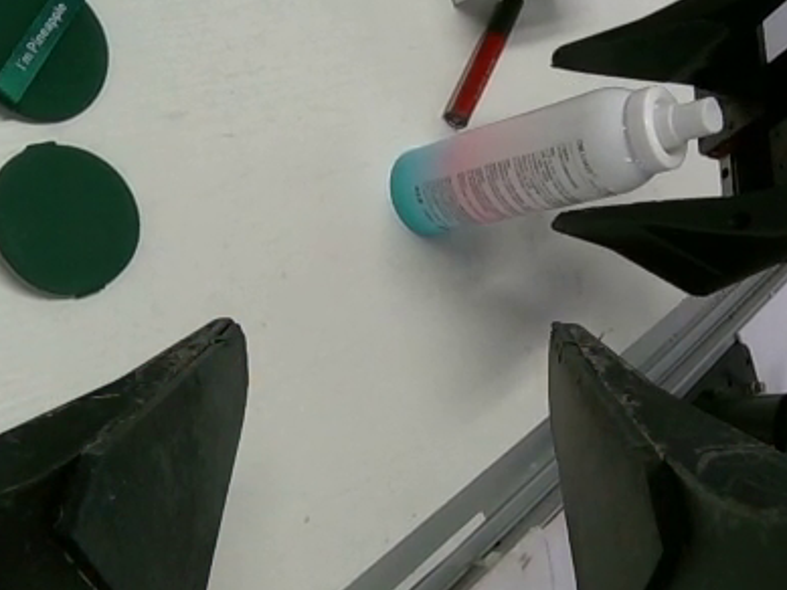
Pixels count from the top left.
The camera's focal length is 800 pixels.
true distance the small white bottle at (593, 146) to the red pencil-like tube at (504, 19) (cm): 17.8
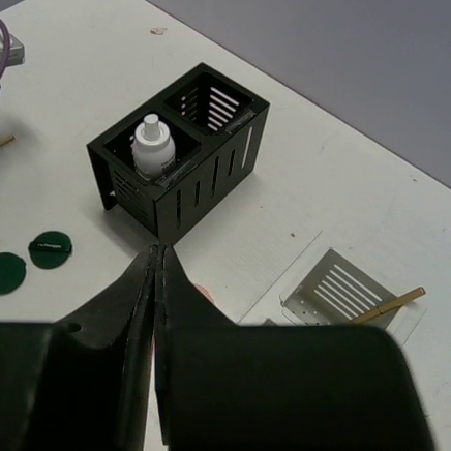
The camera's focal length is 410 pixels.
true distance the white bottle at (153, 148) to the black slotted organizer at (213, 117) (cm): 17.5
